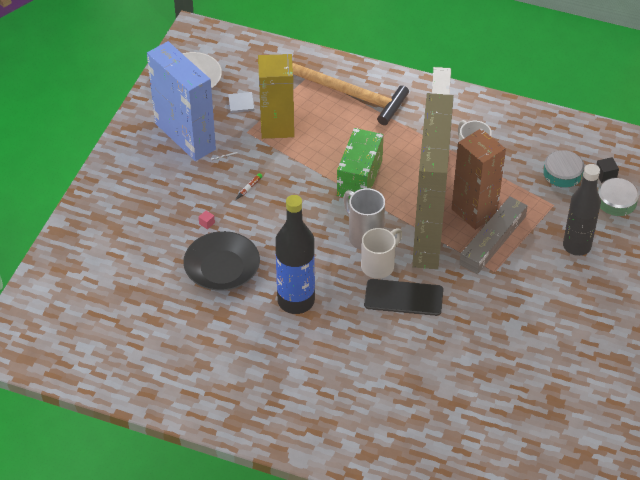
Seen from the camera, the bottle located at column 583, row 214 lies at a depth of 3.1 m.
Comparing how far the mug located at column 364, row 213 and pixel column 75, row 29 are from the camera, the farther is pixel column 75, row 29.
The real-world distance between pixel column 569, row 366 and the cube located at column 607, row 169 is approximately 0.5 m.
